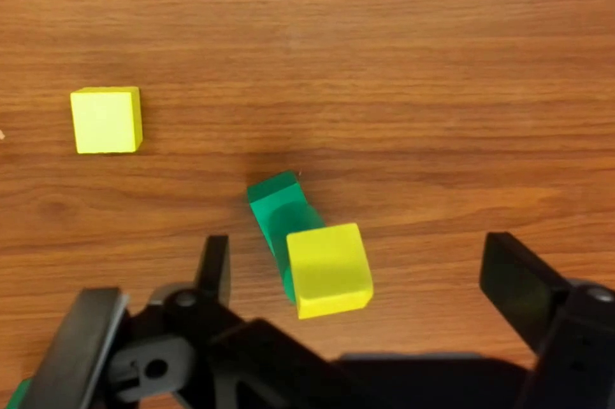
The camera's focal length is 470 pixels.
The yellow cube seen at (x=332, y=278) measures 3 centimeters across.
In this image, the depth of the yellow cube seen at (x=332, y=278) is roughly 18 centimeters.
